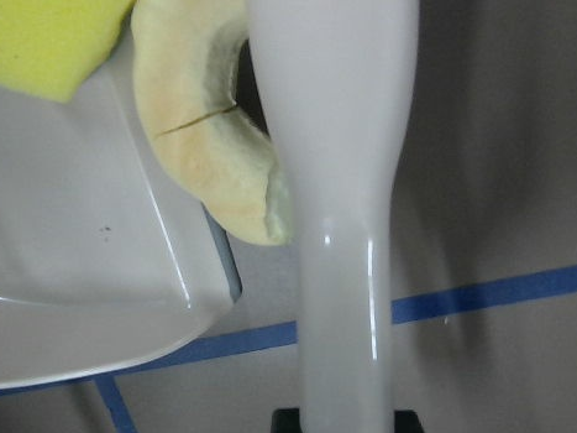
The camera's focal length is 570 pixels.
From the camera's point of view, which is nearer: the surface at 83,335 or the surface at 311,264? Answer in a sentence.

Looking at the surface at 83,335 and the surface at 311,264, what sits nearer the lens is the surface at 311,264.

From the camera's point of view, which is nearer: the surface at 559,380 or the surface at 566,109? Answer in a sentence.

Looking at the surface at 559,380 and the surface at 566,109, what sits nearer the lens is the surface at 566,109.

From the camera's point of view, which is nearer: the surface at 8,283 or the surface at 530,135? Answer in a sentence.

Looking at the surface at 8,283 and the surface at 530,135, what sits nearer the lens is the surface at 530,135.

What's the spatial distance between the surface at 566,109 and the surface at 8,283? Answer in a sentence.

The actual distance between the surface at 566,109 and the surface at 8,283 is close to 220 millimeters.

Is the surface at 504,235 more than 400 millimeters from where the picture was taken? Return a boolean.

false

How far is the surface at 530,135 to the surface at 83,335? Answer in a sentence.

The segment joining the surface at 530,135 and the surface at 83,335 has a length of 175 millimeters.

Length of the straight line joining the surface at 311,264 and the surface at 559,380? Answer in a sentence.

distance from the surface at 311,264 to the surface at 559,380 is roughly 134 millimeters

